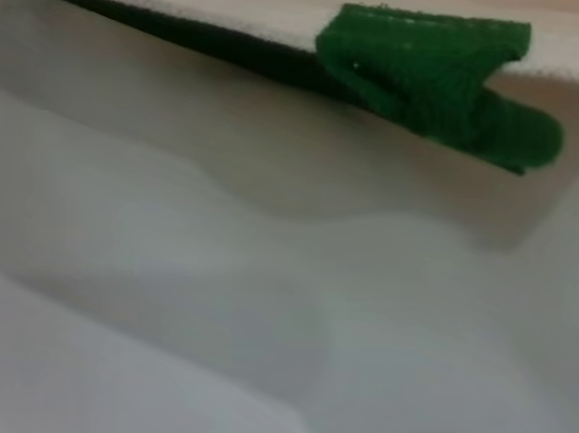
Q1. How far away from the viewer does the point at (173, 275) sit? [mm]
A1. 252 mm.

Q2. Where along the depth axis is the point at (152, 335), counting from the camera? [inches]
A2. 9 in.

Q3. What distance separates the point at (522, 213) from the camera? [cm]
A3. 28 cm.

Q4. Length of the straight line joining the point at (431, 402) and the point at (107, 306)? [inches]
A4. 4 in.

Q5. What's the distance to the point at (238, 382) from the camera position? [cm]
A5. 23 cm.

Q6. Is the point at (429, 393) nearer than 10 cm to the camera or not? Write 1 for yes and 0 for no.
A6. 0

